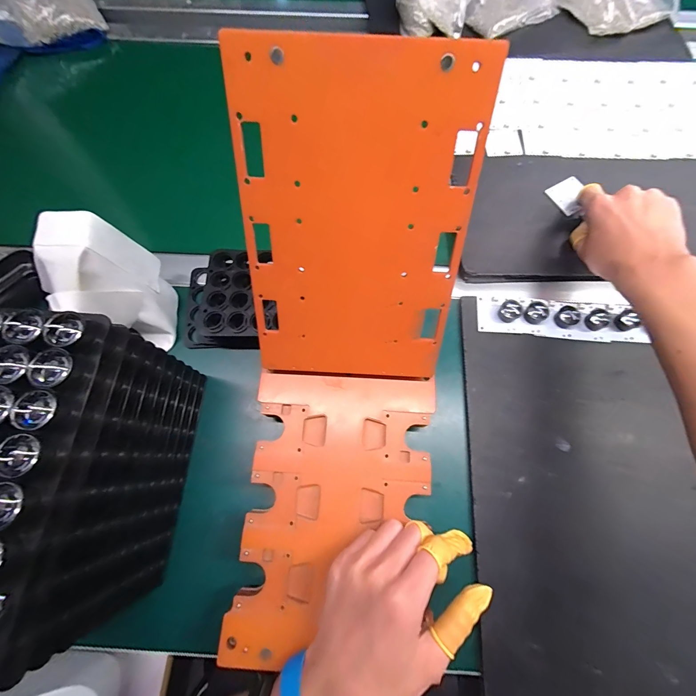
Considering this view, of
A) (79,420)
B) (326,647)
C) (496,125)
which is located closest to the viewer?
(79,420)

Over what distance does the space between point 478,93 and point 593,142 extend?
1.202 feet

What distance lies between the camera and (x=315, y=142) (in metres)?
0.209

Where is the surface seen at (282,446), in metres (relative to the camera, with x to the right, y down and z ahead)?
(-0.060, 0.091, 0.298)

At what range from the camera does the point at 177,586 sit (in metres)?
0.291

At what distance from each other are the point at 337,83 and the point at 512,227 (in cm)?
30.8

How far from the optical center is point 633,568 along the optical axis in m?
0.290

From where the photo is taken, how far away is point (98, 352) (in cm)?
19.8

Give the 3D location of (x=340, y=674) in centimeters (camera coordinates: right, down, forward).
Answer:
(-0.5, 21.0, 20.9)

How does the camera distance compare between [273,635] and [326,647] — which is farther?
[273,635]

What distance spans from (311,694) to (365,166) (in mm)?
351

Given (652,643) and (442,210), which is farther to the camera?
(652,643)

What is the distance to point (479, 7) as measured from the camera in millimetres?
519

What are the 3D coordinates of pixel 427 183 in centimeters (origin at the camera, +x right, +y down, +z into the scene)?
(5.3, -11.1, 21.7)

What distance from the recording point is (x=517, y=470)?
0.319 m

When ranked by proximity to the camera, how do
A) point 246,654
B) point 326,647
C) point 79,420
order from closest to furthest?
point 79,420, point 326,647, point 246,654

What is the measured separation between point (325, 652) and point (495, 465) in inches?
8.21

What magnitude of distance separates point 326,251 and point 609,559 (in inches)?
14.80

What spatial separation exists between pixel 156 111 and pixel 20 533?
90.1 cm

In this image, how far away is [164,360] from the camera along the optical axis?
1.168ft

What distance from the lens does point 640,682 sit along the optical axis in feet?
0.861

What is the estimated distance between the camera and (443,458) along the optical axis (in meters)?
0.324

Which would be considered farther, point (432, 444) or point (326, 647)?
point (432, 444)
